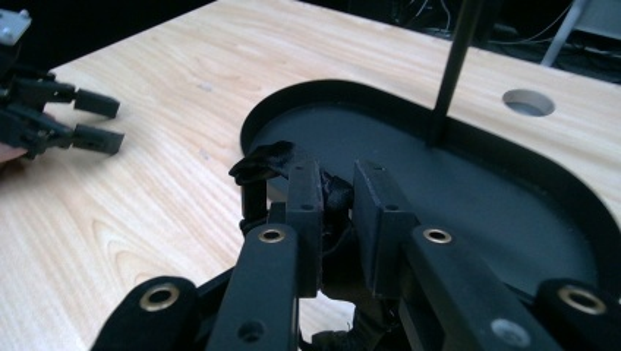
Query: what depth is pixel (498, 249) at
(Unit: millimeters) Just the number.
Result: 223
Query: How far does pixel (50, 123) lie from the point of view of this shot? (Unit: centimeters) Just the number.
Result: 27.4
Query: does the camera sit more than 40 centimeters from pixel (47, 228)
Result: No
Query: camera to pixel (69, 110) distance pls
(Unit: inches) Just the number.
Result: 15.0
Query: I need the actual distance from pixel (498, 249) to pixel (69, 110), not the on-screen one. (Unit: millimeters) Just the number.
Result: 470
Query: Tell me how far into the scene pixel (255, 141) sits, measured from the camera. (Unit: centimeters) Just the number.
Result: 31.7
